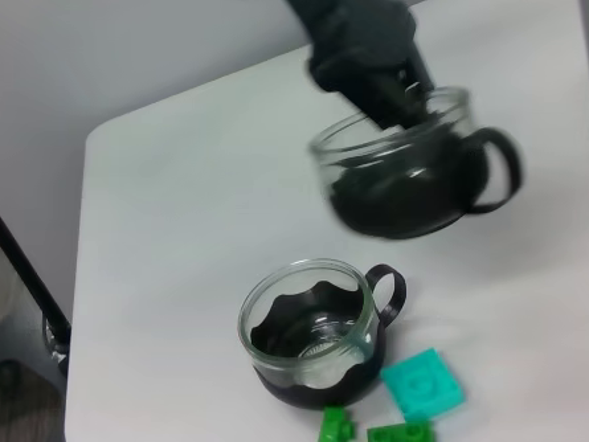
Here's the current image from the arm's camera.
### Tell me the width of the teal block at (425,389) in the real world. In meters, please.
0.031 meters

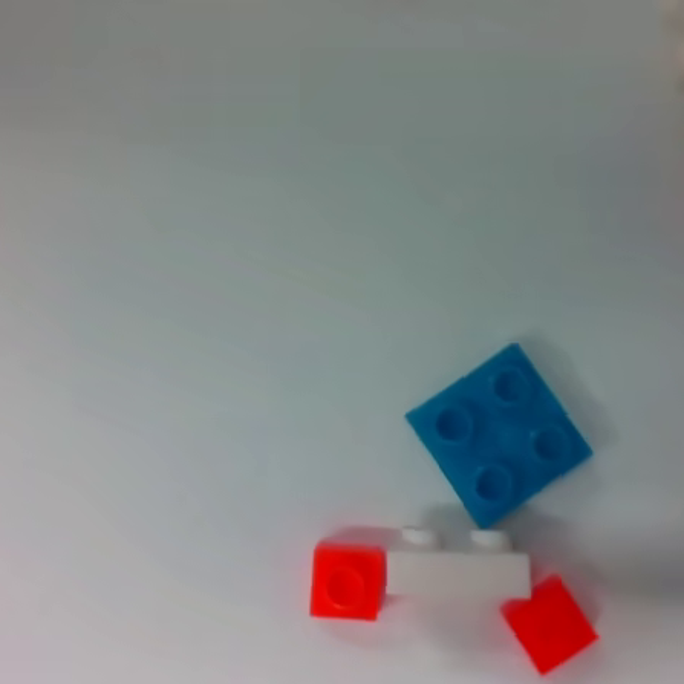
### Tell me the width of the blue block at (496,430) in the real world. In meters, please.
0.030 meters

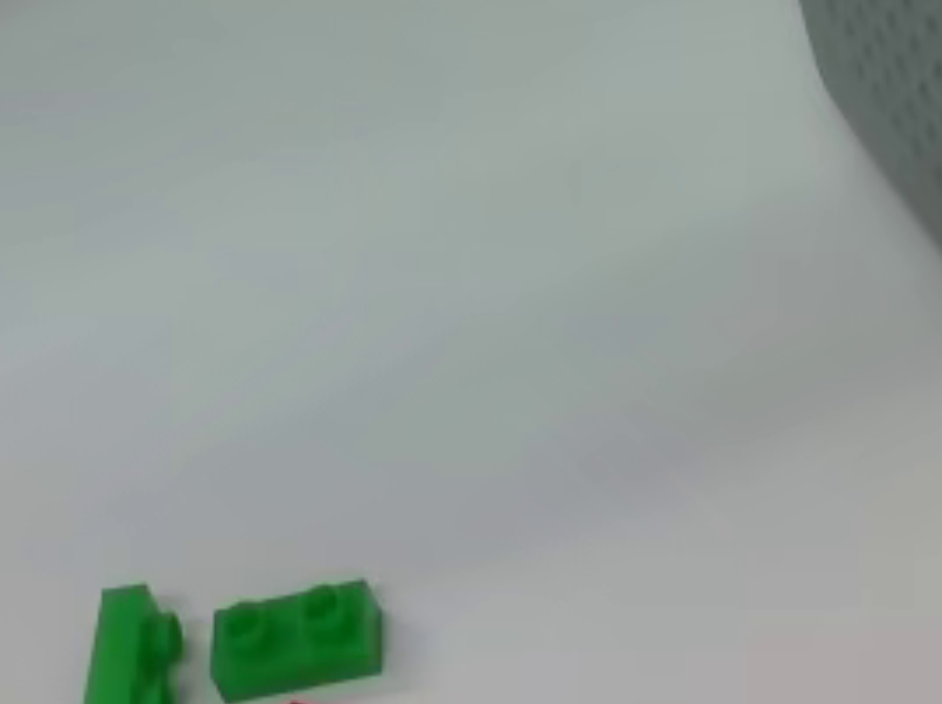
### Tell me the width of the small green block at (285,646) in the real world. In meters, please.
0.018 meters

